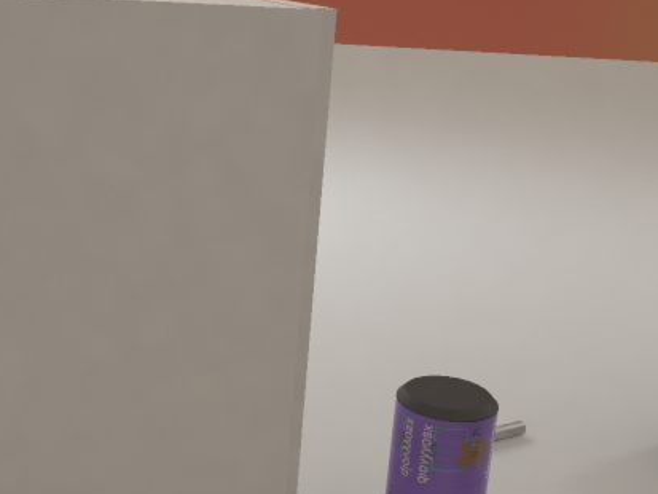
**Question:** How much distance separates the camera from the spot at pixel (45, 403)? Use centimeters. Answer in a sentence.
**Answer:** From the lens, the spot at pixel (45, 403) is about 45.1cm away.

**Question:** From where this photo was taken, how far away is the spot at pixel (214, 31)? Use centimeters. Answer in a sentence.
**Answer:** The range from the camera to the spot at pixel (214, 31) is 43.1cm.

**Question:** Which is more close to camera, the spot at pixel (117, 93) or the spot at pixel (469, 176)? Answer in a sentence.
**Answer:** Comparing the spot at pixel (117, 93) with the spot at pixel (469, 176), the nearer to the camera is the spot at pixel (117, 93).

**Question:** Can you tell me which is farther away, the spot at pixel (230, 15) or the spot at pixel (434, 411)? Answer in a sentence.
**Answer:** Comparing the spot at pixel (434, 411) and the spot at pixel (230, 15), the more distant object is the spot at pixel (434, 411).

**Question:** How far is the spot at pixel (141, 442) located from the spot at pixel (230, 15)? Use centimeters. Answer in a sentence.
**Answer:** Going straight from the spot at pixel (141, 442) to the spot at pixel (230, 15) covers 19.8cm.

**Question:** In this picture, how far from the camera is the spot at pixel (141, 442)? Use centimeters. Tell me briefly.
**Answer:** The depth at the spot at pixel (141, 442) is 47.1cm.

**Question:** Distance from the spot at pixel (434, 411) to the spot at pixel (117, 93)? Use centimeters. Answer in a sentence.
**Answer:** The real-world distance between the spot at pixel (117, 93) and the spot at pixel (434, 411) is approximately 22.6cm.

